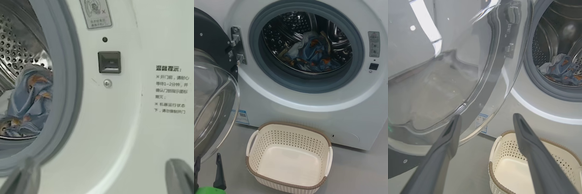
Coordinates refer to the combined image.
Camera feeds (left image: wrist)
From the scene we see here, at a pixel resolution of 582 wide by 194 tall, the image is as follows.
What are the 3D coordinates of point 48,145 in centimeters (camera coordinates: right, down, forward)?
(-5.6, 5.5, 36.2)

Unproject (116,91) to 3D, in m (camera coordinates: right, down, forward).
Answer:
(0.018, -0.005, 0.314)

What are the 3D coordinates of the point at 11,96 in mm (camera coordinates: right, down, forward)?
(-137, -1, 512)

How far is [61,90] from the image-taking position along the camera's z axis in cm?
32.5

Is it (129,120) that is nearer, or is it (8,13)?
(129,120)

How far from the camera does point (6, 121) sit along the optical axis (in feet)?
1.812

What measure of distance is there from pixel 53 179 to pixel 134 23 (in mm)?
215

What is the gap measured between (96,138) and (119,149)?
2.9 centimetres

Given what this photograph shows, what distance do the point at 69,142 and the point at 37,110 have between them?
0.168 m

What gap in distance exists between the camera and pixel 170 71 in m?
0.274

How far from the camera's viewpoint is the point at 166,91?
282mm

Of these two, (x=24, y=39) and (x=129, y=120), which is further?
(x=24, y=39)

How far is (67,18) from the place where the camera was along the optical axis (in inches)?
11.80

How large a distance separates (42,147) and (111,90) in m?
0.111

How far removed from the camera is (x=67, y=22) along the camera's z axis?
0.299 metres

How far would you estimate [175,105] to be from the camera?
0.285 metres

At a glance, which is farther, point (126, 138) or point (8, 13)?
point (8, 13)

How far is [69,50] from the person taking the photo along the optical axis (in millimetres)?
308

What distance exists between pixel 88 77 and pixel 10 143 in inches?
7.88

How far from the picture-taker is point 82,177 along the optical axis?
0.368m

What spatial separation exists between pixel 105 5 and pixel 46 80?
0.280 metres
